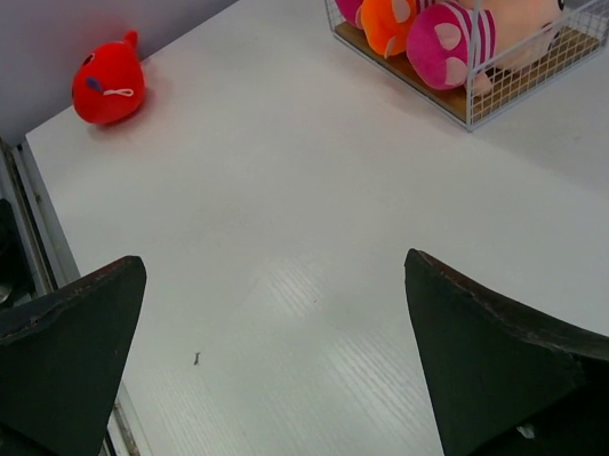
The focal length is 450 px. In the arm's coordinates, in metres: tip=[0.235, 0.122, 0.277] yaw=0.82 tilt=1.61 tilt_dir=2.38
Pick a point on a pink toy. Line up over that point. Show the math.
Pink toy: pixel (523, 0)
Where the gripper would land: (367, 455)
Gap right in the image ≈ 0.216 m
Gap up in the image ≈ 0.363 m
Image right, in the arm's axes = (cos(yaw), sin(yaw)) = (cos(0.82), sin(0.82)) = (0.682, 0.731)
Image up, in the arm's axes = (-sin(yaw), cos(yaw)) = (-0.731, 0.682)
Move = gap right · image right + gap up · image up = 0.216 · (0.682, 0.731) + 0.363 · (-0.731, 0.682) = (-0.118, 0.405) m
New position = tip + move = (0.235, 0.122) + (-0.118, 0.405) = (0.117, 0.527) m
Length of the move = √((-0.118)² + 0.405²) = 0.422 m
Already lined up (within 0.02 m)? 0.422 ≥ 0.02, so no
